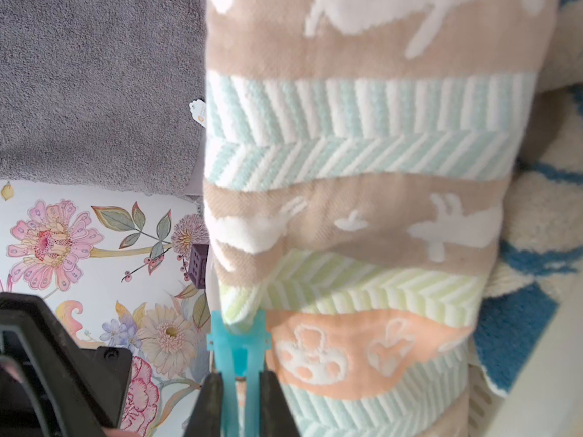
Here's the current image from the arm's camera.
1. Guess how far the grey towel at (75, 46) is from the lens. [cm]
Roughly 39 centimetres from the viewpoint.
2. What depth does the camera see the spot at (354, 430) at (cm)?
13 centimetres.
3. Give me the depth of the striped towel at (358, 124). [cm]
Looks like 8 centimetres.
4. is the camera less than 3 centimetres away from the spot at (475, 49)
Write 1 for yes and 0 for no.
0
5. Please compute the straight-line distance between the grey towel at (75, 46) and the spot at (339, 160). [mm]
That's roughly 455 millimetres.
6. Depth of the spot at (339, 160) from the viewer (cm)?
Its depth is about 9 centimetres.
